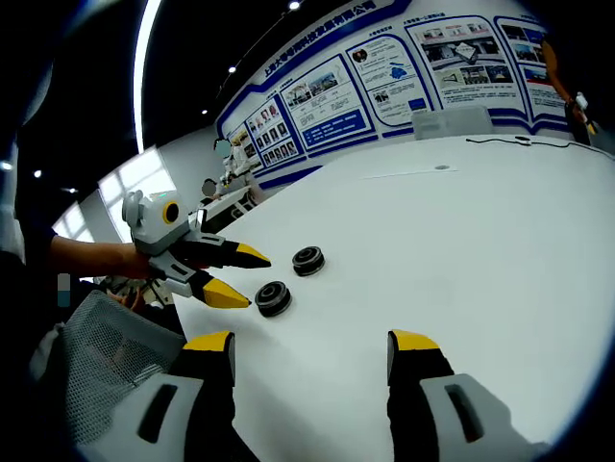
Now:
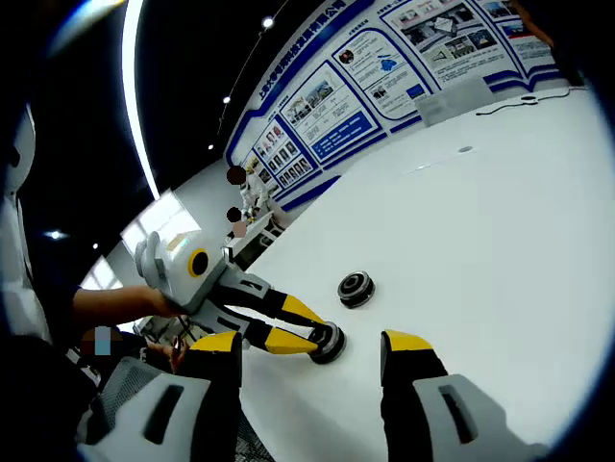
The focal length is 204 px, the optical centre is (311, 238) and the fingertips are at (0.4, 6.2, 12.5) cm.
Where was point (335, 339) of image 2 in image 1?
[282, 295]
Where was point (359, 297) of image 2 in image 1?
[309, 267]
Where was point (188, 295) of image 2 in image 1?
[158, 236]
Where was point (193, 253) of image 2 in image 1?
[168, 203]
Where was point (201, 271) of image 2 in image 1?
[172, 220]
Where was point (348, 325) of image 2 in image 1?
[295, 289]
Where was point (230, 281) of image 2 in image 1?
[192, 237]
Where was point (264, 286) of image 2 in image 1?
[221, 239]
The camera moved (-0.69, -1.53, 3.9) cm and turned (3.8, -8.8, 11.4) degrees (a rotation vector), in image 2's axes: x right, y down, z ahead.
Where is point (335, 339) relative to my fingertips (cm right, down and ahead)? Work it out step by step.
Match in image 1: (282, 295)
Lens distortion: too large to triangulate
Estimated depth ≈ 17.3 cm
Right of the camera ≈ 2.2 cm
Down from the camera ≈ 9.4 cm
From the fingertips = (right, down, depth) − fingertips = (2.2, 9.4, 17.3) − (0.4, 6.2, 12.5) = (1.8, 3.2, 4.8) cm
Between the fingers? no
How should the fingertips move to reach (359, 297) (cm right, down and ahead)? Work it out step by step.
Match in image 1: (309, 267)
Lens distortion: too large to triangulate
Estimated depth ≈ 21.1 cm
Right of the camera ≈ 5.3 cm
Down from the camera ≈ 6.5 cm
From the fingertips = (right, down, depth) − fingertips = (5.3, 6.5, 21.1) − (0.4, 6.2, 12.5) = (4.9, 0.3, 8.6) cm
Between the fingers? no
